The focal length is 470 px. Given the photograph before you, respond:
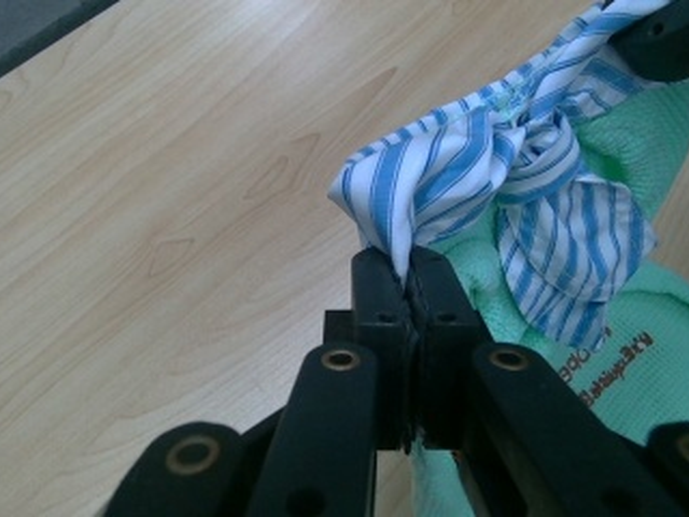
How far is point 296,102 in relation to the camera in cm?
29.0

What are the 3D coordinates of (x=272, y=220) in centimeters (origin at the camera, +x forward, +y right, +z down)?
(26.2, -4.0, -2.1)

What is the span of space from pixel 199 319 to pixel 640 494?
0.732ft

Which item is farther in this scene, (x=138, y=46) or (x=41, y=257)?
(x=138, y=46)

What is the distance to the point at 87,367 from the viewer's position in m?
0.235

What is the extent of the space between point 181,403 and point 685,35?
0.232m

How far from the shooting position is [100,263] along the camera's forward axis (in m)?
0.254

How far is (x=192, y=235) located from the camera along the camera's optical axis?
259mm

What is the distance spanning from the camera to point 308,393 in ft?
0.211

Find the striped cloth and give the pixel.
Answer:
(494,182)

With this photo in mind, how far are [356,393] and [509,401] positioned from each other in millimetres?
20

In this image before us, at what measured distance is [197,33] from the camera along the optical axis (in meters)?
0.311

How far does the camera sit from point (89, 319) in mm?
243

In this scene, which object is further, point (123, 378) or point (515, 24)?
point (515, 24)

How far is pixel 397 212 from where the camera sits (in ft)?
0.300

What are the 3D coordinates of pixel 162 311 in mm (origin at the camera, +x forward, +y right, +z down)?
(244, -95, 28)

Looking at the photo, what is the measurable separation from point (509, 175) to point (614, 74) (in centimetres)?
3.3

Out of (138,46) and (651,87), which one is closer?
(651,87)
